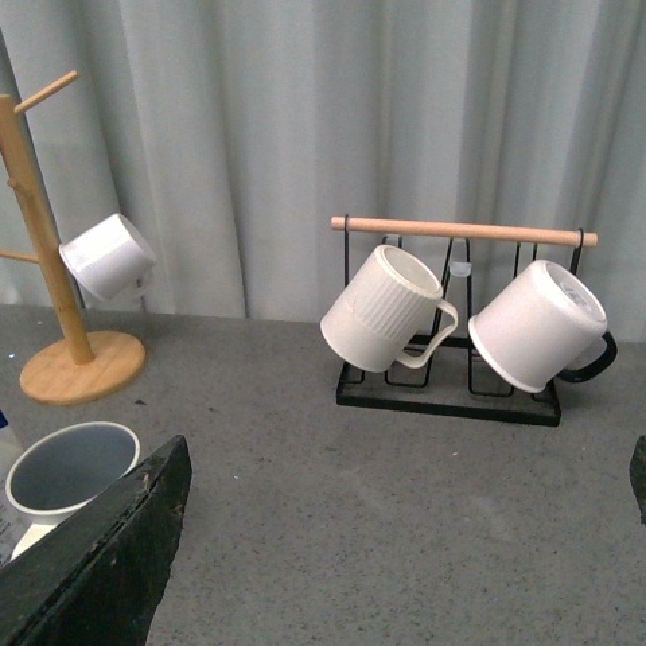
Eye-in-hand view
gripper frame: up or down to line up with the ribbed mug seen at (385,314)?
Move the gripper down.
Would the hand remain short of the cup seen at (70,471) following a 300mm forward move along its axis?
No.
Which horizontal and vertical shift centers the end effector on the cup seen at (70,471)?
It needs 215mm to the left and 212mm down.
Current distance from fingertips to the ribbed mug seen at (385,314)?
It measures 376mm.
